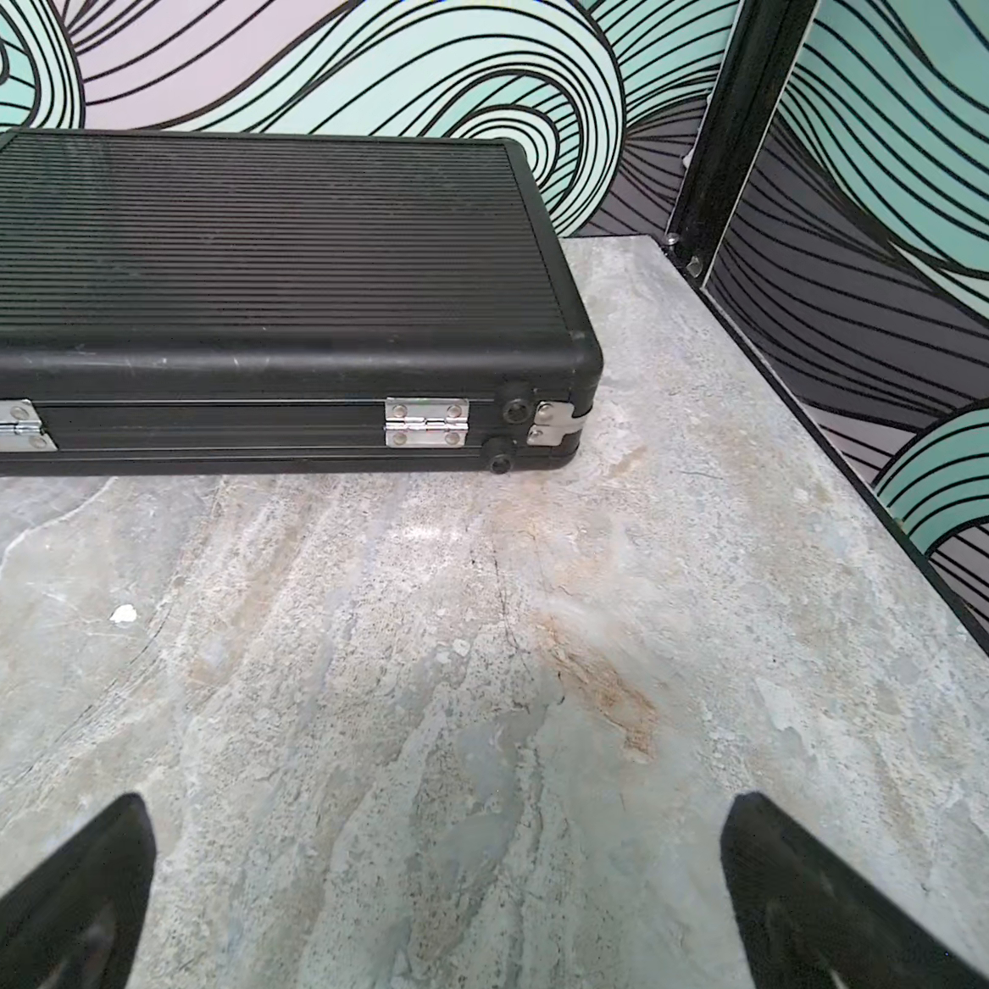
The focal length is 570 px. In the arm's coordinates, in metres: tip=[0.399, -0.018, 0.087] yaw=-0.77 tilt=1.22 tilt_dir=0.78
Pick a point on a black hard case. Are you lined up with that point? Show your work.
Black hard case: at (206, 291)
Going straight down, the gripper lands at: (408, 927)
Offset right in the image ≈ -0.090 m
Offset up in the image ≈ 0.183 m
Image right, in the arm's axes = (cos(yaw), sin(yaw)) = (cos(-0.77), sin(-0.77)) = (0.718, -0.696)
Image up, in the arm's axes = (-sin(yaw), cos(yaw)) = (0.696, 0.718)
Move = offset right × image right + offset up × image up = -0.090 × (0.718, -0.696) + 0.183 × (0.696, 0.718) = (0.063, 0.194) m
Target = tip + move = (0.399, -0.018) + (0.063, 0.194) = (0.462, 0.176) m
Length of the move = √(0.063² + 0.194²) = 0.204 m
Lined up (within 0.02 m)? 0.204 ≥ 0.02, so no
